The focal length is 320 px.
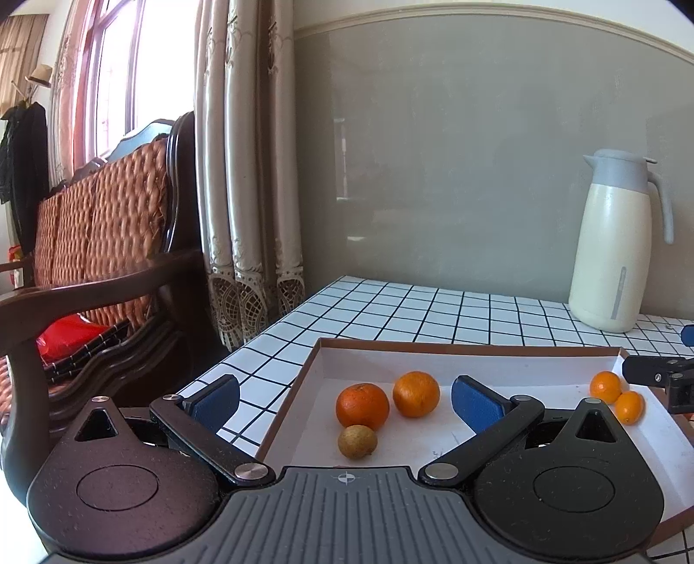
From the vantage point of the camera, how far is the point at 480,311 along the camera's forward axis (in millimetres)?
471

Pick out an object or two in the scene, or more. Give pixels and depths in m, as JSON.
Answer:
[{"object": "small brownish fruit", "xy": [357, 441], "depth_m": 0.212}, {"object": "shallow white tray", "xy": [477, 349], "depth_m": 0.284}, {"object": "cream jug", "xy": [616, 243], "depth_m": 0.335}, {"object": "checked table", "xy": [391, 308], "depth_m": 0.494}]

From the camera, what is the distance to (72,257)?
0.881m

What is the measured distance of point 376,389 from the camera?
0.249m

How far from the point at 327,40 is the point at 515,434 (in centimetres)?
73.5

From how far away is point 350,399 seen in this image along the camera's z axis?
9.46 inches

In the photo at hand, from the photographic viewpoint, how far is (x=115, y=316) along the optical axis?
710 millimetres

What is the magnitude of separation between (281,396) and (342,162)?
0.477 m

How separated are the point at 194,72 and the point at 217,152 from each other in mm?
240

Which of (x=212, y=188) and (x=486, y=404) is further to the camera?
(x=212, y=188)

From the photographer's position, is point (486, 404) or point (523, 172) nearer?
point (486, 404)

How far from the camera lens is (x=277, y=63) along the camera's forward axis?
486mm

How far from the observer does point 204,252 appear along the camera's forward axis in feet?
2.037

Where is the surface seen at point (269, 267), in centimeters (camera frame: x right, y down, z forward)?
(-15.2, -6.3, 62.5)

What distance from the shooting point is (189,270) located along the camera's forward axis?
627mm

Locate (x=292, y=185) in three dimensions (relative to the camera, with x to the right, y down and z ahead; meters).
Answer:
(-0.104, -0.217, 0.587)

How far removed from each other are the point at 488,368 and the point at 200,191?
593 mm

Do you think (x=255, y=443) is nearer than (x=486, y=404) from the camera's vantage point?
No
